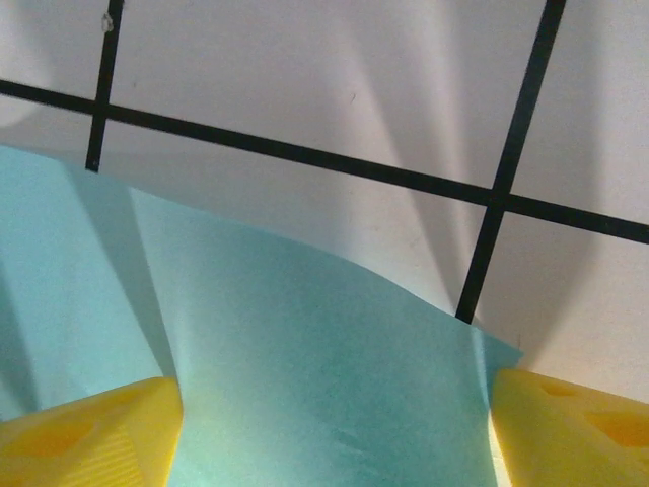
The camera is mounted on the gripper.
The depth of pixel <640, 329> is 9cm.
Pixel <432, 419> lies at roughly 9cm from the camera.
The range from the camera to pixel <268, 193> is 10cm.
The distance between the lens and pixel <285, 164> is 10cm.
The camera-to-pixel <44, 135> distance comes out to 10cm.
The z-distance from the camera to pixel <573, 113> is 8cm.
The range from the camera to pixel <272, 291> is 10cm.
